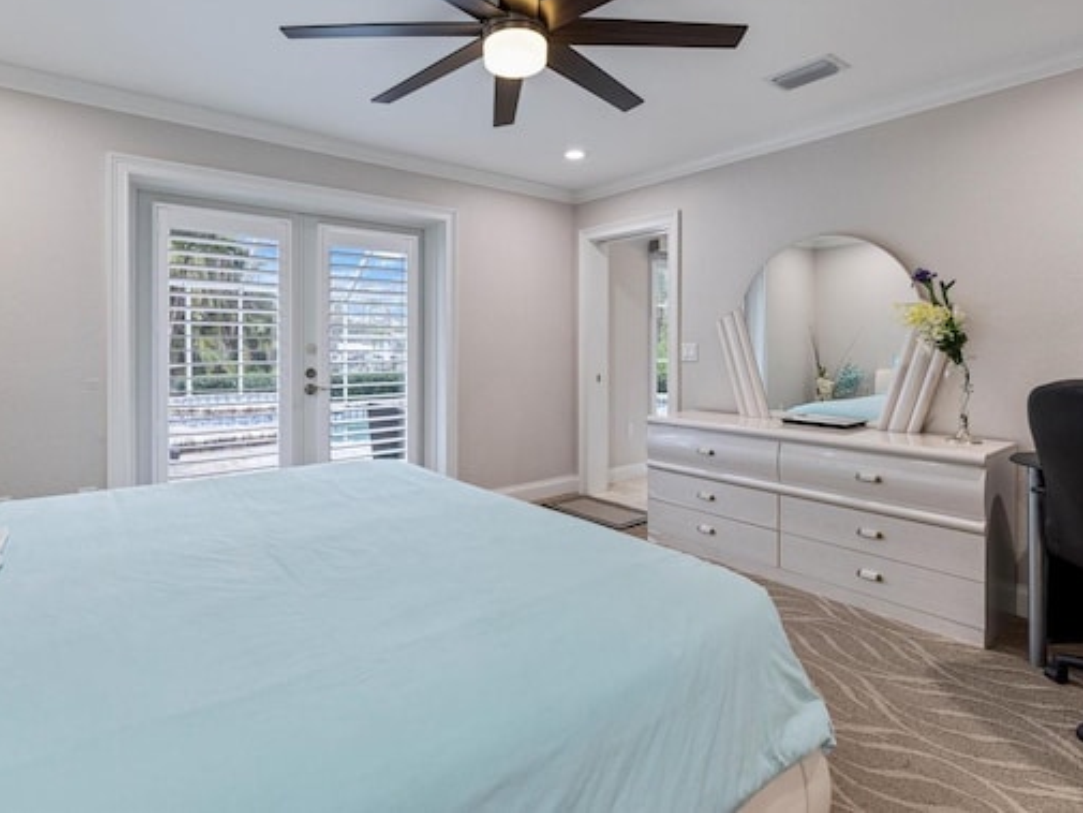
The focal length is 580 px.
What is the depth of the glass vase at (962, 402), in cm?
285.4
